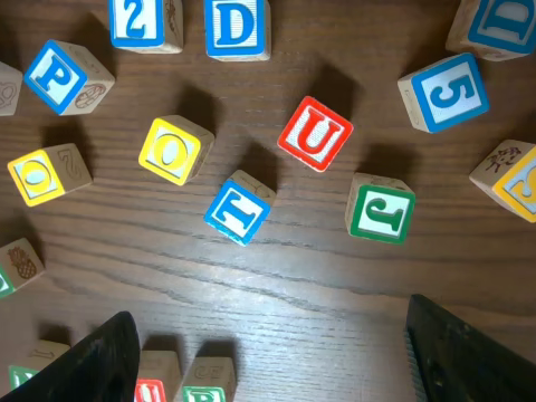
<question>How far does the arm still need to advance before the fingertips are even with the yellow-faced cube near (48, 173) (millimetres)? Just the number.</question>
<answer>131</answer>
<question>How far does the arm still need to advance before the fingertips are even with the red-framed cube near (316, 133) (millimetres)? Just the number.</question>
<answer>114</answer>
<question>Sideways move to line up with the red-framed cube near (316, 133), please. Answer in millimetres. Just the number. Positive means right.</question>
<answer>29</answer>
<question>To get my fingers lined up with the yellow-faced cube near (48, 173), which way and how far do I move sideways (millimetres)? Just the number. Use signs: + is right.</question>
<answer>-128</answer>
